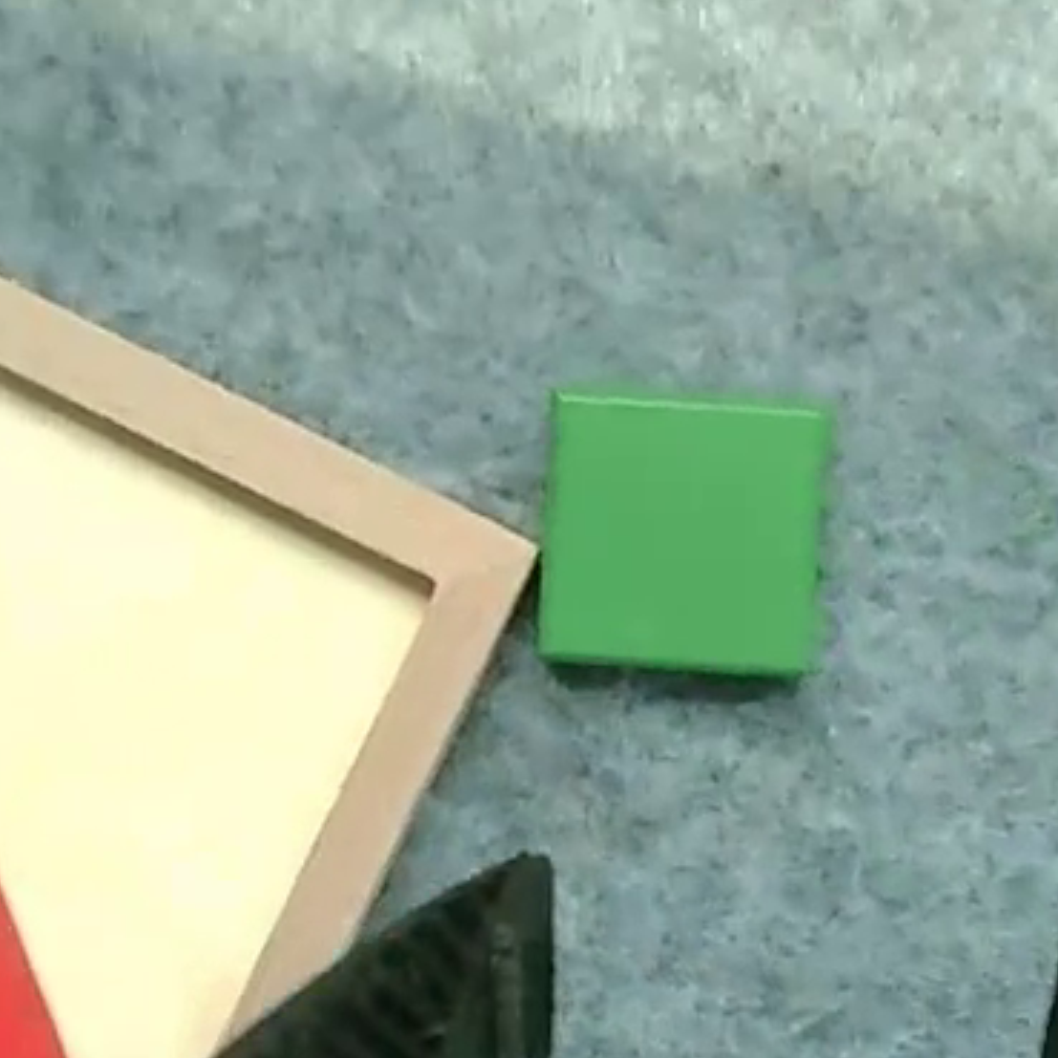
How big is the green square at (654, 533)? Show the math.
Physical size ≈ 3.5 cm
Edges: (541, 526), (822, 545)
Size in the image = sqrt((822 - 541)^2 + (545 - 526)^2) = 282 px
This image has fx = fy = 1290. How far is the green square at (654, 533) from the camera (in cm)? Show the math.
Distance from the camera = focal length * physical size / size in the image = 1290 * 3.5 / 282 = 16.0 cm
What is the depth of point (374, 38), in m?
0.170
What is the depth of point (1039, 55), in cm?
16.9
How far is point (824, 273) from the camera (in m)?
0.171
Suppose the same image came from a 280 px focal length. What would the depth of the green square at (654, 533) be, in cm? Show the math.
Distance from the camera = focal length * physical size / size in the image = 280 * 3.5 / 282 = 3.5 cm
